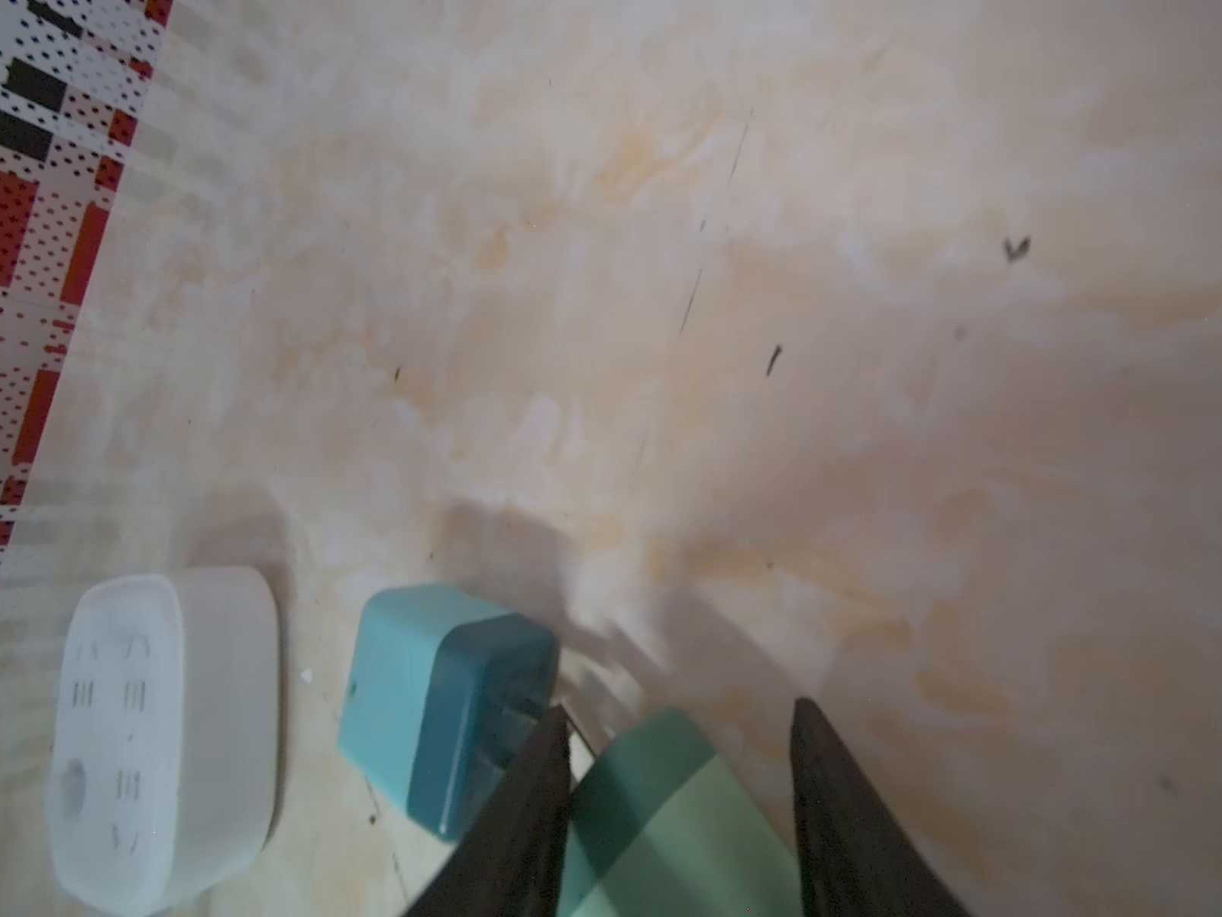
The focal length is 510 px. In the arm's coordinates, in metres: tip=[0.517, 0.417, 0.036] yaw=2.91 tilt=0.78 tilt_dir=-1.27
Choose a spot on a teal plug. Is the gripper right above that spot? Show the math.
Teal plug: at (440, 698)
Where the gripper would land: (707, 711)
Error right in the image ~ -0.051 m
Error up in the image ~ 0.002 m
Image right, in the arm's axes = (cos(yaw), sin(yaw)) = (cos(2.91), sin(2.91)) = (-0.973, 0.230)
Image up, in the arm's axes = (-sin(yaw), cos(yaw)) = (-0.230, -0.973)
Move = error right * image right + error up * image up = -0.051 * (-0.973, 0.230) + 0.002 * (-0.230, -0.973) = (0.049, -0.014) m
New position = tip + move = (0.517, 0.417) + (0.049, -0.014) = (0.566, 0.403) m
Distance to move = sqrt(0.049**2 + (-0.014)**2) = 0.051 m
Lined up (within 0.02 m)? 0.051 >= 0.02, so no
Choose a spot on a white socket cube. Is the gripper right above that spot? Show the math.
White socket cube: at (161, 738)
Where the gripper would land: (707, 711)
Error right in the image ~ -0.169 m
Error up in the image ~ -0.021 m
Image right, in the arm's axes = (cos(yaw), sin(yaw)) = (cos(2.91), sin(2.91)) = (-0.973, 0.230)
Image up, in the arm's axes = (-sin(yaw), cos(yaw)) = (-0.230, -0.973)
Move = error right * image right + error up * image up = -0.169 * (-0.973, 0.230) + (-0.021) * (-0.230, -0.973) = (0.169, -0.018) m
New position = tip + move = (0.517, 0.417) + (0.169, -0.018) = (0.686, 0.399) m
Distance to move = sqrt(0.169**2 + (-0.018)**2) = 0.170 m
Lined up (within 0.02 m)? 0.170 >= 0.02, so no
